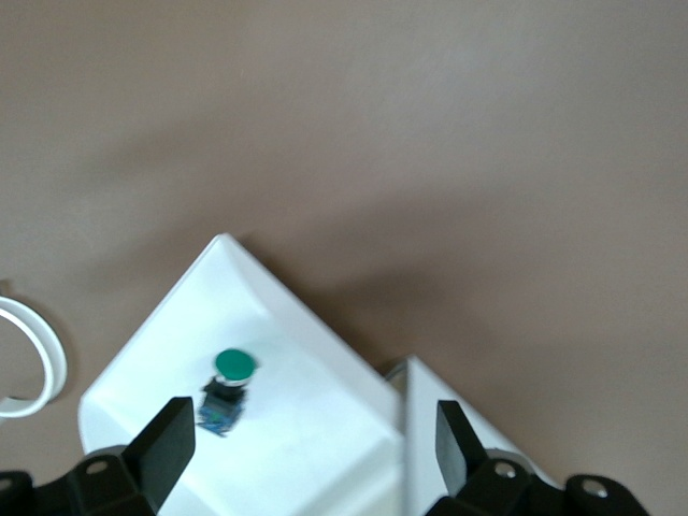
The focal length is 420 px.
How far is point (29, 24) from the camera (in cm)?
42.2
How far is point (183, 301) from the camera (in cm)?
39.9
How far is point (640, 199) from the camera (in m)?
0.382
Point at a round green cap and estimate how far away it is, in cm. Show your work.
Pixel: (234, 364)
Edges: (222, 351), (249, 378)
Span in the image = sqrt((249 - 222)^2 + (378 - 351)^2) = 38 px
Actual span ≈ 3.6 cm
Distance from the camera = focal length * actual span / span in the image = 420 * 3.6 / 38 = 39.8 cm
